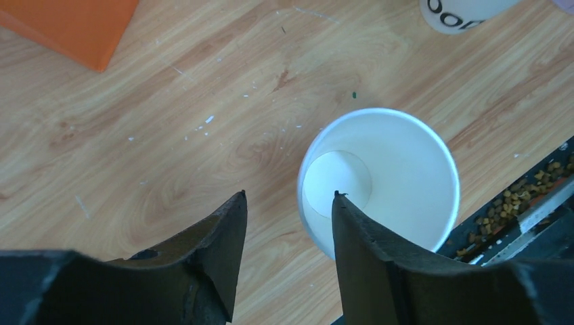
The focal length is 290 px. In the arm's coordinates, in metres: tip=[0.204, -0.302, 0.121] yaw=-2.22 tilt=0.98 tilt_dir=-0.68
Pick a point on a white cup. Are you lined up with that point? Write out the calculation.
White cup: at (377, 158)
Where the gripper would land, going straight down: (283, 196)
Error right in the image ~ 0.064 m
Error up in the image ~ 0.028 m
Image right, in the arm's axes = (cos(yaw), sin(yaw)) = (cos(-2.22), sin(-2.22)) = (-0.605, -0.797)
Image up, in the arm's axes = (-sin(yaw), cos(yaw)) = (0.797, -0.605)
Move = error right * image right + error up * image up = 0.064 * (-0.605, -0.797) + 0.028 * (0.797, -0.605) = (-0.016, -0.068) m
Goal = tip + move = (0.204, -0.302) + (-0.016, -0.068) = (0.188, -0.370) m
Length of the move = sqrt((-0.016)**2 + (-0.068)**2) = 0.070 m
Lined up (within 0.02 m)? 0.070 >= 0.02, so no
